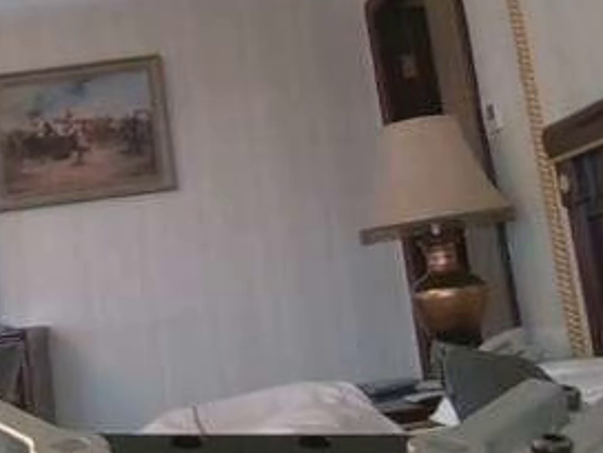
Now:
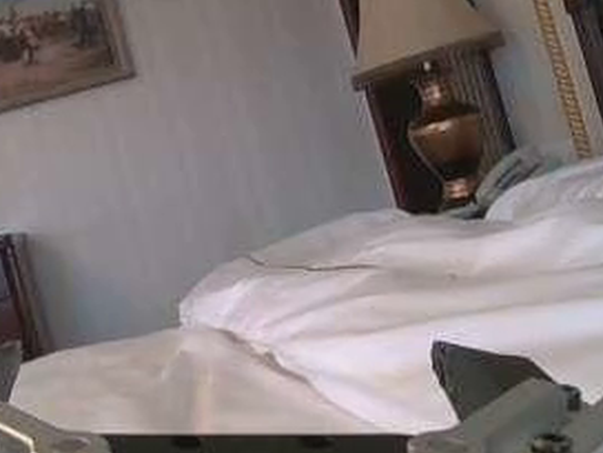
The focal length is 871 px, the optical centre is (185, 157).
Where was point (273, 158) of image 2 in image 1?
[300, 288]
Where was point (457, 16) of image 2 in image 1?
[469, 187]
